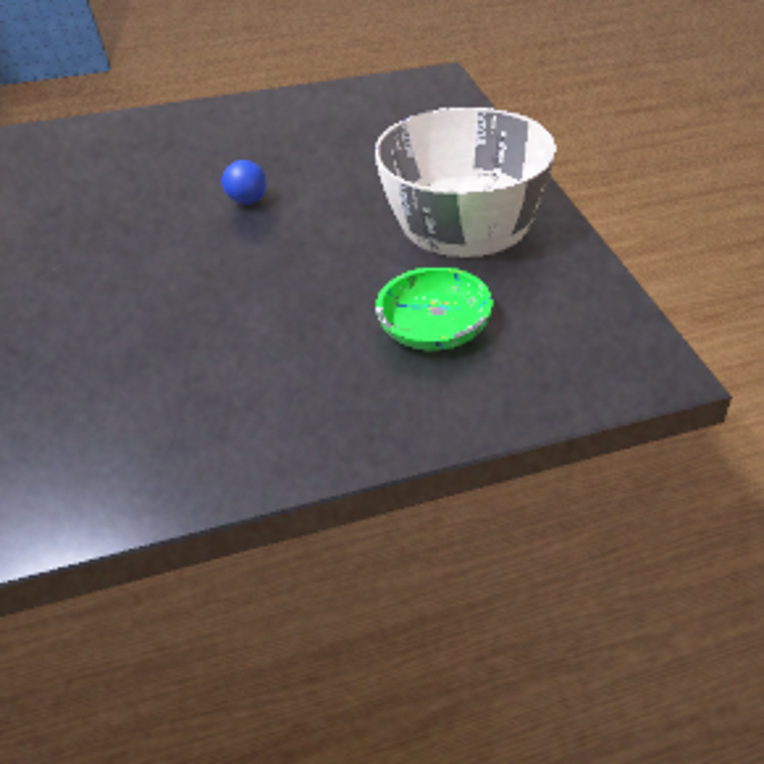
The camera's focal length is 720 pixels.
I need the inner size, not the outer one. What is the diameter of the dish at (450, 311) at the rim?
77 millimeters
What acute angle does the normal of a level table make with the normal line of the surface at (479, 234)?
73 degrees
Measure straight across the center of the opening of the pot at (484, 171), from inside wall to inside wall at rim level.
146 millimeters
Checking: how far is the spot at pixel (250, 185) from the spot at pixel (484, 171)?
215 millimeters
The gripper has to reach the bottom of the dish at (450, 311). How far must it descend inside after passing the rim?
15 millimeters
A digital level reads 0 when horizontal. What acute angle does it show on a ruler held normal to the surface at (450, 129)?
9 degrees
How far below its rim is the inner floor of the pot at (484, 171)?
63 millimeters
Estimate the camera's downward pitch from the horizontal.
45 degrees
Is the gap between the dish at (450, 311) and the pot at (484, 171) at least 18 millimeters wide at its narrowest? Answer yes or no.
yes
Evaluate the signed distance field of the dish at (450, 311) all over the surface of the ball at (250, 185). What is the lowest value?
191 millimeters
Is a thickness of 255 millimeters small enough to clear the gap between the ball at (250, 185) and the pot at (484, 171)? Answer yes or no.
no
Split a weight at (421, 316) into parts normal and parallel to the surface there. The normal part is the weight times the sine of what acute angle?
90 degrees
